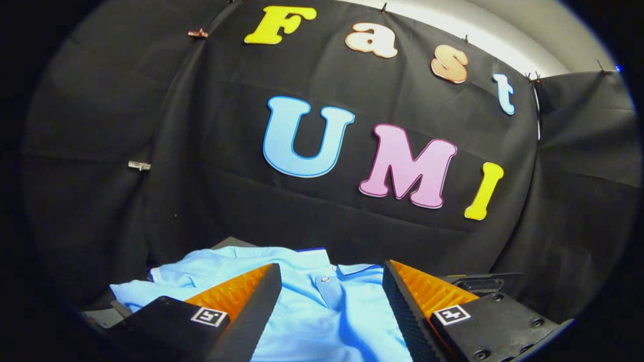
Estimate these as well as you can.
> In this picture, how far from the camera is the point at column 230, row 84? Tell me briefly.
The camera sees the point at column 230, row 84 at a depth of 69.8 cm.
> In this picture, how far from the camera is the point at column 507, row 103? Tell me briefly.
The camera sees the point at column 507, row 103 at a depth of 74.0 cm.
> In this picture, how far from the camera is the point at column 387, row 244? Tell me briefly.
The camera sees the point at column 387, row 244 at a depth of 79.1 cm.
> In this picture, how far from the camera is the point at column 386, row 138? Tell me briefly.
The camera sees the point at column 386, row 138 at a depth of 75.3 cm.
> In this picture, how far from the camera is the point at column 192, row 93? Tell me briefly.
The camera sees the point at column 192, row 93 at a depth of 67.3 cm.
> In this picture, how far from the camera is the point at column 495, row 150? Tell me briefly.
The camera sees the point at column 495, row 150 at a depth of 76.3 cm.
